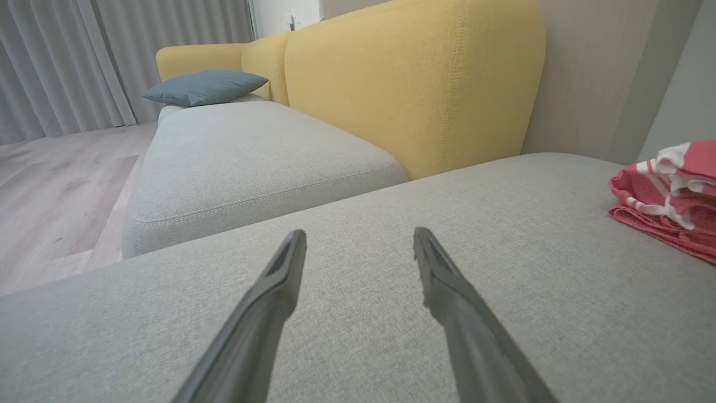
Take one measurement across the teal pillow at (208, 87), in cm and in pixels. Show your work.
Actual span: about 66.6 cm
Edge pixels: (143, 95), (267, 80)
Span in the image = sqrt((267 - 143)^2 + (95 - 80)^2) = 125 px
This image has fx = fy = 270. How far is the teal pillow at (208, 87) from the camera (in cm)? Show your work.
Depth = focal length * actual span / span in the image = 270 * 66.6 / 125 = 143.9 cm
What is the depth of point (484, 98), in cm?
54.8
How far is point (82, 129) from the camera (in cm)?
258.8
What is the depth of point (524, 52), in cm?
54.8
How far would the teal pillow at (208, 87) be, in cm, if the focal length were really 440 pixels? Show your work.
Depth = focal length * actual span / span in the image = 440 * 66.6 / 125 = 234.4 cm
